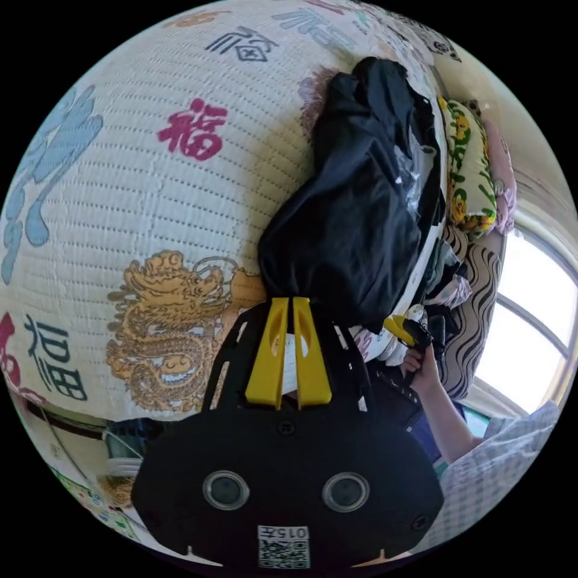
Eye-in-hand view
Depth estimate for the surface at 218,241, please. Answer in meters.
0.110 m
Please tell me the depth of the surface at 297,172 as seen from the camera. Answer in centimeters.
11.8 cm
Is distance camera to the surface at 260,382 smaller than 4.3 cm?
Nope
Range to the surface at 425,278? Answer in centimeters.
63.7 cm
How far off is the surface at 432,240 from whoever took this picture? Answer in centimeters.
55.3 cm
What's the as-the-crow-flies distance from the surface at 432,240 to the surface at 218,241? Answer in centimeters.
81.8 cm
